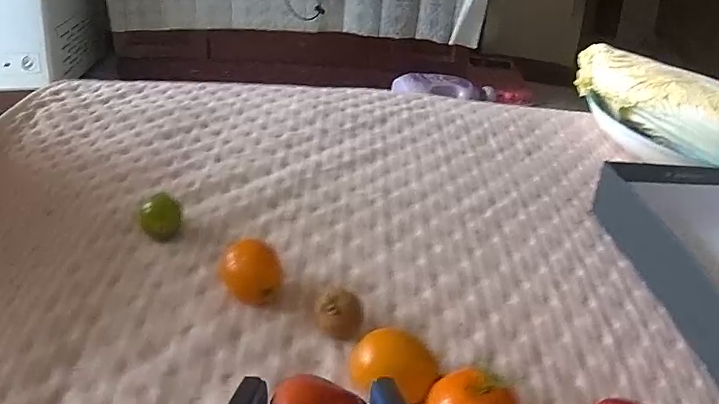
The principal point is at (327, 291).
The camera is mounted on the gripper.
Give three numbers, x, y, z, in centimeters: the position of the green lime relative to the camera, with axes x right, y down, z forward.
(-9.4, -2.3, 33.5)
